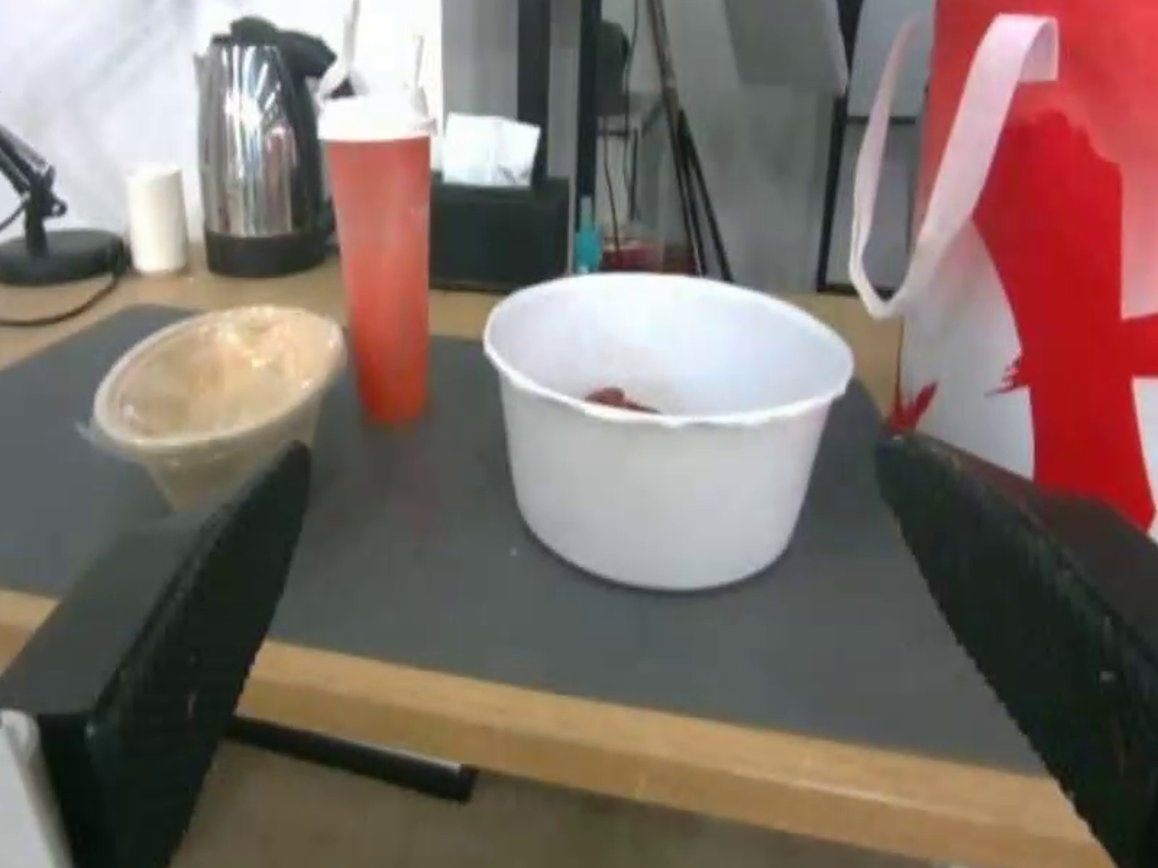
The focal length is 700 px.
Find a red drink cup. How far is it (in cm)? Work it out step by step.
Position in the image: (381, 252)
Edges: (341, 266), (428, 253)
Apparent size = √((428 − 341)² + (266 − 253)²) = 88 px
True size ≈ 6.7 cm
Distance = focal length × true size ÷ apparent size = 700 × 6.7 ÷ 88 = 53.3 cm
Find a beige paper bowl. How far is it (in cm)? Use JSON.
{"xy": [219, 388], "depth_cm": 53.0}
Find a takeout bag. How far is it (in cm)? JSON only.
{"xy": [1097, 224], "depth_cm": 32.0}
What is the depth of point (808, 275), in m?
3.363
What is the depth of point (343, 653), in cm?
36.7
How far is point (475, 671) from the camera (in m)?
0.358
